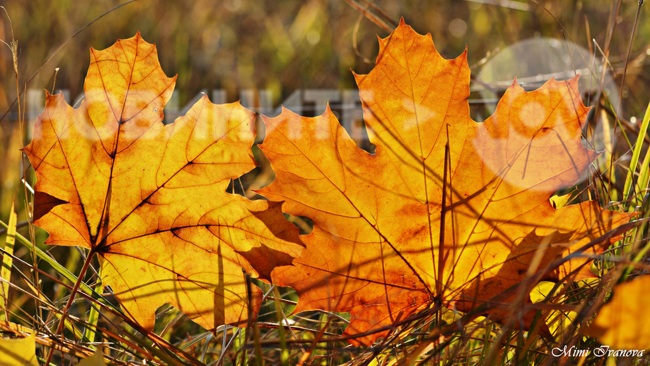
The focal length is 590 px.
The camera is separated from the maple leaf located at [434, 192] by 0.242 m.
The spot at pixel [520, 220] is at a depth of 0.238 m.
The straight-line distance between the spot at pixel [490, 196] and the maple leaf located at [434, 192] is 0.022 m.
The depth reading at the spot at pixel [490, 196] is 0.240 m.
